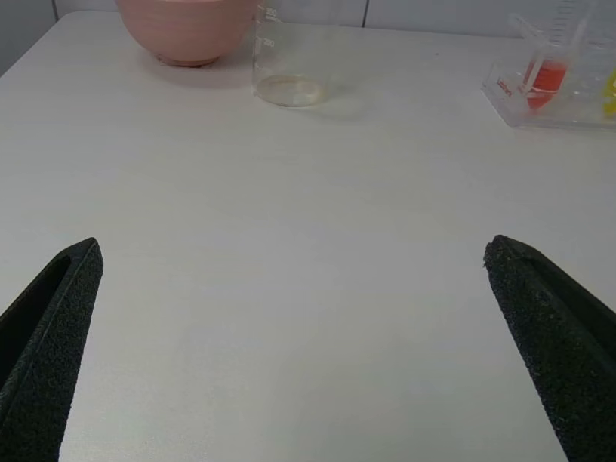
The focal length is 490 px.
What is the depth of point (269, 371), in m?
0.249
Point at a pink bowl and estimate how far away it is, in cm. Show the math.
Pixel: (190, 31)
Edge pixels: (130, 33), (244, 33)
Size in pixels = 244 - 130 = 114 px
Physical size ≈ 11.3 cm
Depth = focal length * physical size / size in pixels = 490 * 11.3 / 114 = 48.6 cm
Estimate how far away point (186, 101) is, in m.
0.453
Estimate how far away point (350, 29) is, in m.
0.591
